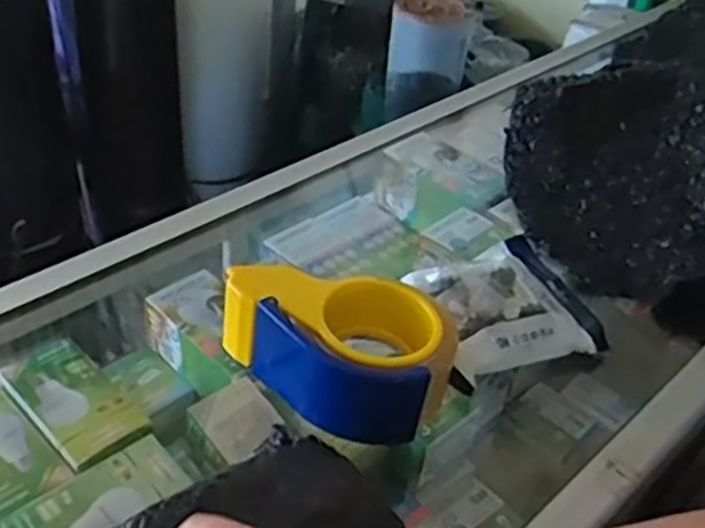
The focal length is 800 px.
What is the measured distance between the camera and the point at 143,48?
54.66 inches

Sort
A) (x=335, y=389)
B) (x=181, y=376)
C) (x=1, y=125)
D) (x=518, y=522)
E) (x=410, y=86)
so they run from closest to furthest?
(x=335, y=389) < (x=518, y=522) < (x=181, y=376) < (x=410, y=86) < (x=1, y=125)

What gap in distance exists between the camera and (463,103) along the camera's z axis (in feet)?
2.889

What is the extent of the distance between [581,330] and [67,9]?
119.3 cm

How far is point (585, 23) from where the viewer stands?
125.0 centimetres

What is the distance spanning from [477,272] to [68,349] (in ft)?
1.023

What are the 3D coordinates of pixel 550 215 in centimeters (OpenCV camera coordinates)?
(17.3, -4.2, 69.9)

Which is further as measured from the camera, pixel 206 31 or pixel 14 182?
pixel 206 31

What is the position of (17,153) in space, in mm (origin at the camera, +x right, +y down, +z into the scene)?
(-589, -194, 1406)

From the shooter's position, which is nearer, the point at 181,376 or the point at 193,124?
the point at 181,376

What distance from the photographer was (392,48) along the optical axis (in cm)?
127.6

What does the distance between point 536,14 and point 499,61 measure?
0.515m

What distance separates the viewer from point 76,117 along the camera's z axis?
1.575 metres

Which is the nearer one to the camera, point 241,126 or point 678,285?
point 678,285

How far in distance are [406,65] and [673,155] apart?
0.622m

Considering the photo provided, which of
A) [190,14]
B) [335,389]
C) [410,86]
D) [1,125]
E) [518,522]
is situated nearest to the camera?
[335,389]

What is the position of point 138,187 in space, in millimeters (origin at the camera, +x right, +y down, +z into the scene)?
(-410, -147, 1532)

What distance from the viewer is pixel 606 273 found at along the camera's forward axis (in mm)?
641

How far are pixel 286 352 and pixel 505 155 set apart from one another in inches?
14.21

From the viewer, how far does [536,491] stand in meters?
0.668

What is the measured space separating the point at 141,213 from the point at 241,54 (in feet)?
1.311

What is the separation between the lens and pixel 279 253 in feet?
2.397

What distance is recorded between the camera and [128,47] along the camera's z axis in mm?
1379
